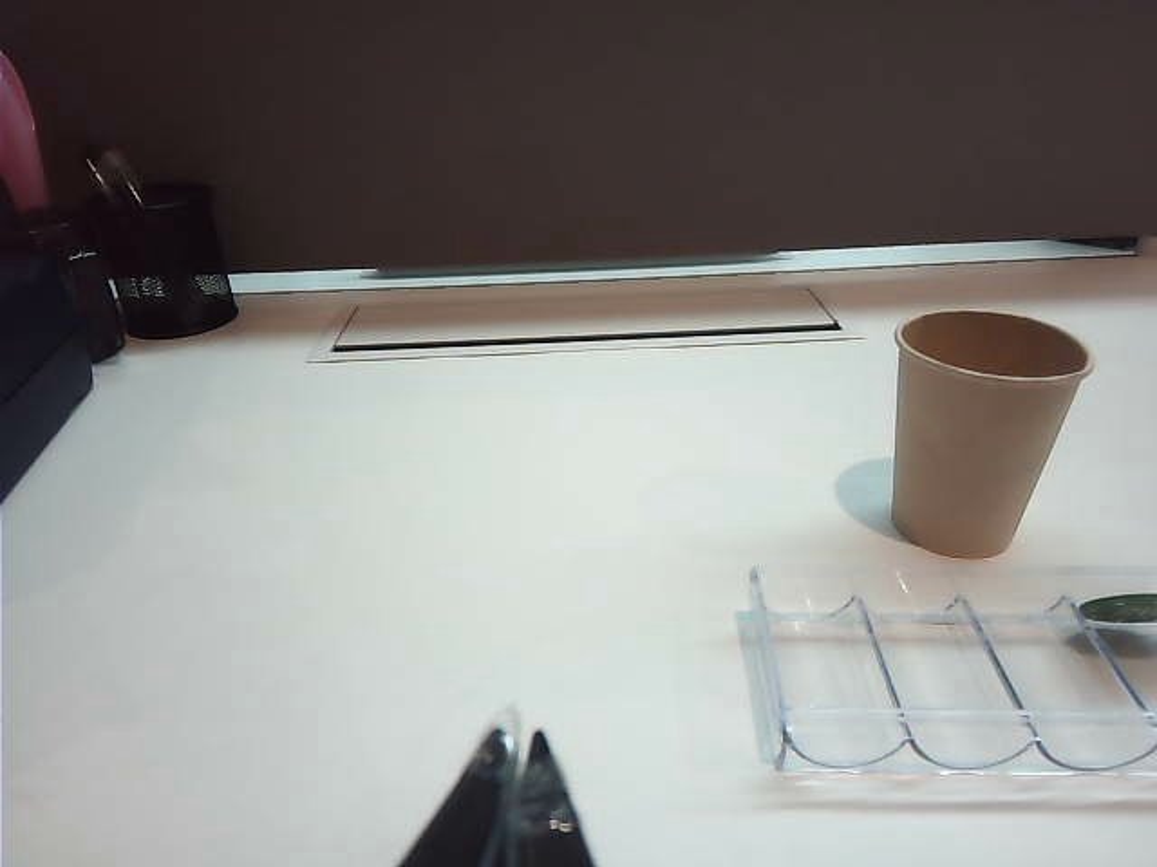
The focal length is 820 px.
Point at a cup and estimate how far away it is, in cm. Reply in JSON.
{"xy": [987, 436], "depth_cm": 33.5}
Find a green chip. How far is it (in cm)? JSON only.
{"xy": [1121, 609], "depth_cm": 31.3}
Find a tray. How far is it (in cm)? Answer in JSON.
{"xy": [812, 698], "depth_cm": 29.6}
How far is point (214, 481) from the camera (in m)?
0.441
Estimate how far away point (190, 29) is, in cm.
58.9
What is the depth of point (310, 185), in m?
0.651
